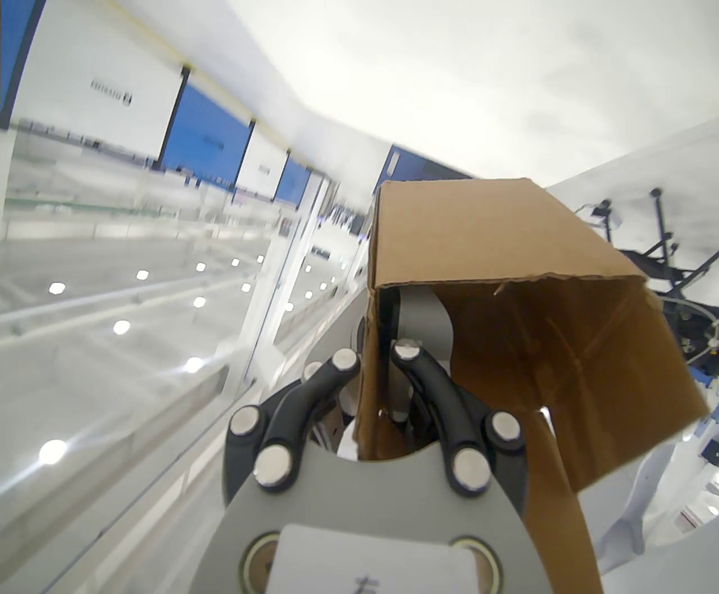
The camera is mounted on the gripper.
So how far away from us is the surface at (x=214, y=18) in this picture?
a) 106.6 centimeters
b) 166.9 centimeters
b) 166.9 centimeters
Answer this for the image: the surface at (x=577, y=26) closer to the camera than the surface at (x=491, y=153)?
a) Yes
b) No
a) Yes
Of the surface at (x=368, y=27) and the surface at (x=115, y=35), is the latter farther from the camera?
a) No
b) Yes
b) Yes
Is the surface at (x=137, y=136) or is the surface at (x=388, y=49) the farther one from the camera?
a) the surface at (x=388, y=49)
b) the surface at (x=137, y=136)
b) the surface at (x=137, y=136)
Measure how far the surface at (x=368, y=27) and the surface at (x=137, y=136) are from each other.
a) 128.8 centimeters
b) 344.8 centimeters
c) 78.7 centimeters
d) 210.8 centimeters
b) 344.8 centimeters
